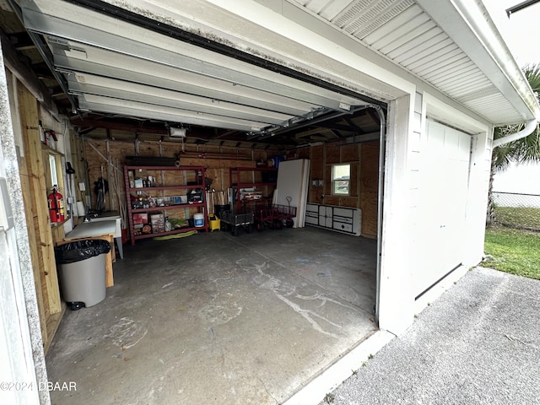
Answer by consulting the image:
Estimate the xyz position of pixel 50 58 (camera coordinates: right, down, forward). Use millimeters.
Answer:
(-1793, -1173, 1794)

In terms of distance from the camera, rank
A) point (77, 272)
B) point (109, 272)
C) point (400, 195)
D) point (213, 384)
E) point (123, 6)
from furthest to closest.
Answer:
point (109, 272)
point (77, 272)
point (400, 195)
point (213, 384)
point (123, 6)

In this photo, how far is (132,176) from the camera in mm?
5625

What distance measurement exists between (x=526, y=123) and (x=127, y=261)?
23.3ft

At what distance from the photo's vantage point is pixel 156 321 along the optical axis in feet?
7.68

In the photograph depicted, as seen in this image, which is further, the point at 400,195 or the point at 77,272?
the point at 77,272

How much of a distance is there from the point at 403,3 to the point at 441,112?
5.87ft

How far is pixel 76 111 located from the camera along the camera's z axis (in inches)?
114

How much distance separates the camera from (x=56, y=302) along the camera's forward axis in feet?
7.91

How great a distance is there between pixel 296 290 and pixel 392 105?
2385 millimetres

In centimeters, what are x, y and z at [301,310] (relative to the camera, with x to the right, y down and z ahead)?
(36, 123, 249)

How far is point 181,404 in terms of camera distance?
4.82 ft

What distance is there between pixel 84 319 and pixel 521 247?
748cm

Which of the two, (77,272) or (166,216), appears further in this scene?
(166,216)

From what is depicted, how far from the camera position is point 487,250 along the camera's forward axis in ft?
14.6

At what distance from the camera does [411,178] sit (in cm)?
201

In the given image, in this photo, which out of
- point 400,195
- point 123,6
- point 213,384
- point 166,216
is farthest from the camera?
point 166,216

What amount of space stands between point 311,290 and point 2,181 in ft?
9.60

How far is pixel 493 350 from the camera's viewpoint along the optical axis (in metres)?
1.93

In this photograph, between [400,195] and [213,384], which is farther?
[400,195]

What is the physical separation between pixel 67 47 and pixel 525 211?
36.6 ft

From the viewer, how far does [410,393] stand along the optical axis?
1.54 m

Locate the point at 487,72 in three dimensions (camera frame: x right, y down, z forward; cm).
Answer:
(179, -107, 181)
